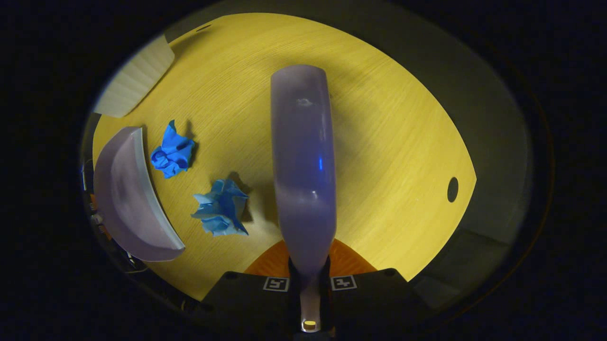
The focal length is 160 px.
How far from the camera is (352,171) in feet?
0.547

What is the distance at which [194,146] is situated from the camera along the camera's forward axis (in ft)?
0.463

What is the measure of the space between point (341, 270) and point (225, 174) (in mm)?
149

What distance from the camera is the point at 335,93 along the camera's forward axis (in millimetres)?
163

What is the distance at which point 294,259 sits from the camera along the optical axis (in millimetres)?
93

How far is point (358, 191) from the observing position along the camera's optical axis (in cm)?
16.8

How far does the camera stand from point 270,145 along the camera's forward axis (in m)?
0.155

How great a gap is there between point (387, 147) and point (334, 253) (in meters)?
0.155

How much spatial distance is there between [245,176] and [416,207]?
24.1 cm

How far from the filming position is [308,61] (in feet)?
0.512

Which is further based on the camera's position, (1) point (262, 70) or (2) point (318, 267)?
(1) point (262, 70)

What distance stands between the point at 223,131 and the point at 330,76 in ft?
0.516

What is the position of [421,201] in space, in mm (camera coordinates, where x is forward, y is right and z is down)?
(183, 184, 48)

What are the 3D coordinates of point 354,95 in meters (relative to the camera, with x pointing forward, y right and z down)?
(0.166, 0.064, -0.116)

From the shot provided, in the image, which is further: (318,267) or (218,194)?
(218,194)

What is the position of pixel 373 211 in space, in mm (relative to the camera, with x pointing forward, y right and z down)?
(171, 87, 53)

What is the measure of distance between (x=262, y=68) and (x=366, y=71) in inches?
6.05

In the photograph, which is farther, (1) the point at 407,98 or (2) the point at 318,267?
(1) the point at 407,98

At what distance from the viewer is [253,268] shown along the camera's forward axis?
0.079 meters

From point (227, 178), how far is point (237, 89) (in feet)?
0.400

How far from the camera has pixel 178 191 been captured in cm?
14.2
